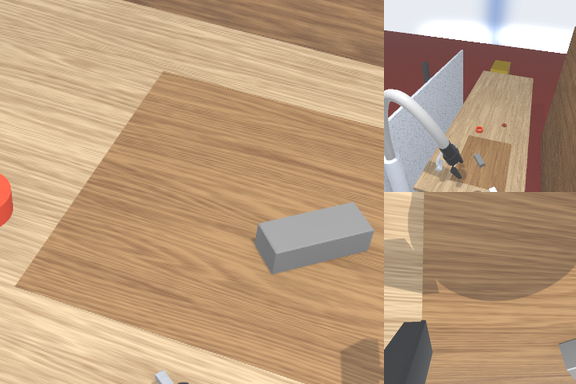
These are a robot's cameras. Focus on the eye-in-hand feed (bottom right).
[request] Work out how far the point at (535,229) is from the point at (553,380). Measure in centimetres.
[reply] Roughly 22.3 cm
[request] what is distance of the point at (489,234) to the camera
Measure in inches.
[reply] Roughly 4.3 in
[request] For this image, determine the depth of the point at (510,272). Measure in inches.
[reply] Roughly 5.1 in
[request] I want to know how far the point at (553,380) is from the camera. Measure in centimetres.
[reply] Roughly 27.8 cm
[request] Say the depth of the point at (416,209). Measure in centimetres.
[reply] Roughly 9.8 cm
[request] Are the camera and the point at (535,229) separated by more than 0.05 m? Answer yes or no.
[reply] Yes
